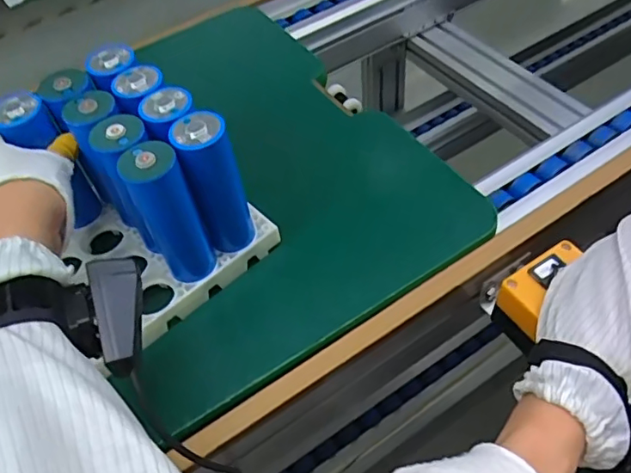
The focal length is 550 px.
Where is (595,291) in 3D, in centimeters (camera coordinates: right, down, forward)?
(20.5, 4.1, 40.0)

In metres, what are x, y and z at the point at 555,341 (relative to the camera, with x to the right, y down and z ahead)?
(0.170, 0.074, 0.387)

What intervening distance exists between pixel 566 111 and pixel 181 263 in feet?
2.01

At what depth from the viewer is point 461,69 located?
2.880ft

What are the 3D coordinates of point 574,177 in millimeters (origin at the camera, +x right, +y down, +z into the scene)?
(272, -62, 575)

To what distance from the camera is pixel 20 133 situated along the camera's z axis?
0.42m

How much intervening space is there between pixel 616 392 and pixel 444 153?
952 millimetres

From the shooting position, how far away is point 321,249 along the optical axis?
599 mm

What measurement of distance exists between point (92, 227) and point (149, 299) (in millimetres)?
102

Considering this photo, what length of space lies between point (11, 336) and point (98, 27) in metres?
2.48

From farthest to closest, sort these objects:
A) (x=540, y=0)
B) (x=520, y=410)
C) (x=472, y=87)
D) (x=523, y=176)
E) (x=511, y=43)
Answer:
(x=511, y=43) > (x=540, y=0) > (x=472, y=87) > (x=523, y=176) > (x=520, y=410)

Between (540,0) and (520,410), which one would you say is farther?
(540,0)

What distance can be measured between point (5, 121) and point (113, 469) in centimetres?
30.2

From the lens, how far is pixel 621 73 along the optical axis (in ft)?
4.45

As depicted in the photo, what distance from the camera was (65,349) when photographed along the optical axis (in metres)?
0.30

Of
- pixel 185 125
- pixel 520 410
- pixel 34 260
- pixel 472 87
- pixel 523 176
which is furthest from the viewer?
pixel 472 87

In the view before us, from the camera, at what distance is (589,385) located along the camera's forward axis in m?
0.34

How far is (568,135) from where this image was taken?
0.62 metres

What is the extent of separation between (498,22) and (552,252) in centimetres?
152.4

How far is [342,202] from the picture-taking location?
1.990ft

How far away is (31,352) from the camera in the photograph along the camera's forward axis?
28.0 cm

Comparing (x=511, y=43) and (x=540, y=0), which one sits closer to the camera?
(x=540, y=0)
